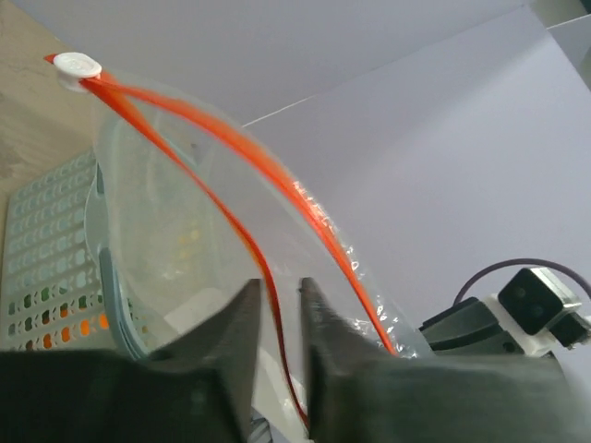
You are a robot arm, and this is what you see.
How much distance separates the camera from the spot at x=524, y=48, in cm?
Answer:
Maybe 80.6 cm.
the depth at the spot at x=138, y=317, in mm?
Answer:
Its depth is about 301 mm.
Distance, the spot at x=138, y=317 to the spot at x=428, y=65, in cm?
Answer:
Looks like 86.4 cm.
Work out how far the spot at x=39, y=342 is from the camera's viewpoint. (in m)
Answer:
0.326 m or so.
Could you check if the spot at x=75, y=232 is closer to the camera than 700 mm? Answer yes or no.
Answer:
Yes
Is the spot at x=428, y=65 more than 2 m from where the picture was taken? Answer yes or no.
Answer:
No
